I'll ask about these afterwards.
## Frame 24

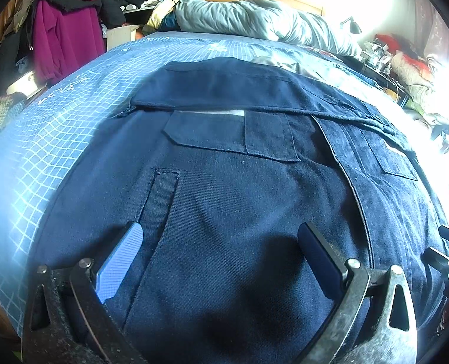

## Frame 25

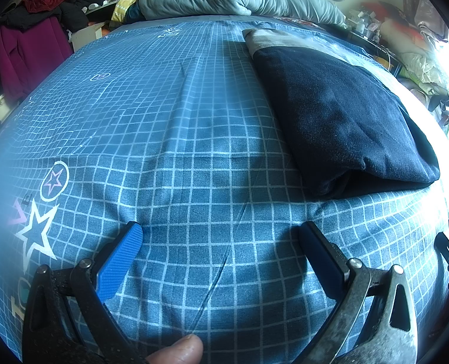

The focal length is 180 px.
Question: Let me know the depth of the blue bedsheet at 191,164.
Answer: Depth: 0.118 m.

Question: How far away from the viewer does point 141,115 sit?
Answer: 0.145 m from the camera.

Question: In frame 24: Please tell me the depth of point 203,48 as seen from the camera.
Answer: I'd estimate 0.467 m.

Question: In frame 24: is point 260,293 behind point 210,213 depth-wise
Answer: No.

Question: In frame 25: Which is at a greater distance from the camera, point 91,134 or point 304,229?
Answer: Point 91,134.

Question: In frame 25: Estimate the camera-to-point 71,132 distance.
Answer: The depth is 0.132 m.

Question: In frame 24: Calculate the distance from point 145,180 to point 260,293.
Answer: It's about 0.117 m.

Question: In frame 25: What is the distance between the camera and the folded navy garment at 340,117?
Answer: The camera is 0.105 m from the folded navy garment at 340,117.

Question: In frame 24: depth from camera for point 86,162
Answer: That's 0.138 m.

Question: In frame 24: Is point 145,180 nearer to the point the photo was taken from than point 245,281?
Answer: No.

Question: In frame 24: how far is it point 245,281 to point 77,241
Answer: About 0.121 m.

